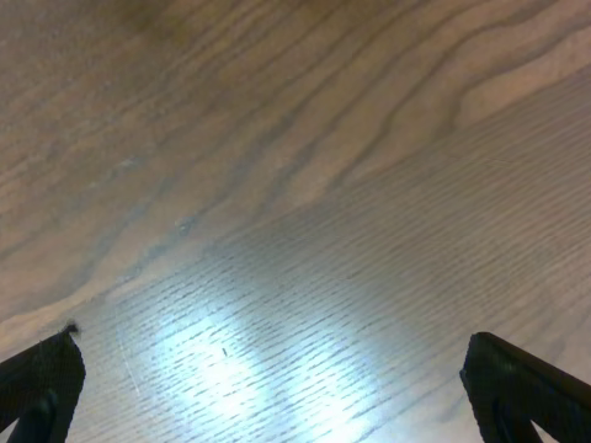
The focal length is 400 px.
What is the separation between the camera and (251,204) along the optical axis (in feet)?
0.731

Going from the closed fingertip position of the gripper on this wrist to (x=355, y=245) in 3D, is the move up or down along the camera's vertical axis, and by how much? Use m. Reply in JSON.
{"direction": "up", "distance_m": 0.021}

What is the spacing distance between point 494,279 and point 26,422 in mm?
248

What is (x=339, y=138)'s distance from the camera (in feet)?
0.722

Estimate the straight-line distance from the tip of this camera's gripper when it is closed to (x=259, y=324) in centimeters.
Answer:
15.0

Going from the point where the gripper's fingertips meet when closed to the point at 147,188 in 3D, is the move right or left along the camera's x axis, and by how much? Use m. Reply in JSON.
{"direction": "left", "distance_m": 0.075}

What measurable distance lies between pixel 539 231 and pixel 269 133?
0.173 meters

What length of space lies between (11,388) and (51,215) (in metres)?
0.167

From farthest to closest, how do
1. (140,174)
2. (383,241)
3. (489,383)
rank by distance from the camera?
(383,241), (140,174), (489,383)

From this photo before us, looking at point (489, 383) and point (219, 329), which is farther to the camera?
point (219, 329)

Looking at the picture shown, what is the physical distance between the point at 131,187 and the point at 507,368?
193 mm

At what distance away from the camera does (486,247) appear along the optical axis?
24.7 cm

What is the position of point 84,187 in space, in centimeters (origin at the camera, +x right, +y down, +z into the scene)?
(-11.5, -1.8, 21.0)

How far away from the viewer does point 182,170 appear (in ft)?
0.702

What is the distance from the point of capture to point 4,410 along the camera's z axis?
0.068 metres

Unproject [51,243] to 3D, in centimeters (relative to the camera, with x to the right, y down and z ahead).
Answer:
(-13.7, 1.2, 21.5)

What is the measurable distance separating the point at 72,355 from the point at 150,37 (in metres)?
0.165

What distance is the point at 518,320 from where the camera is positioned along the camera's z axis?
0.262 m

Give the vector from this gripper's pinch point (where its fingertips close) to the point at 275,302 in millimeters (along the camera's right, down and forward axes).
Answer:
(-6, 14, 144)

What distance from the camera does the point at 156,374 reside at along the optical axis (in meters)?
0.241

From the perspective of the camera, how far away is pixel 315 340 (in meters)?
0.248

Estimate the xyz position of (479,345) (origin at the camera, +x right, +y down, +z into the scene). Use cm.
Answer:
(4.0, 2.7, 9.0)

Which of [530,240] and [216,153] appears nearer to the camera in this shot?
[216,153]

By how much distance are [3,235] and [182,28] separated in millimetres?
150

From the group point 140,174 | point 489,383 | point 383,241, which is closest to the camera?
point 489,383

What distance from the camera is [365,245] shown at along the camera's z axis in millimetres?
237
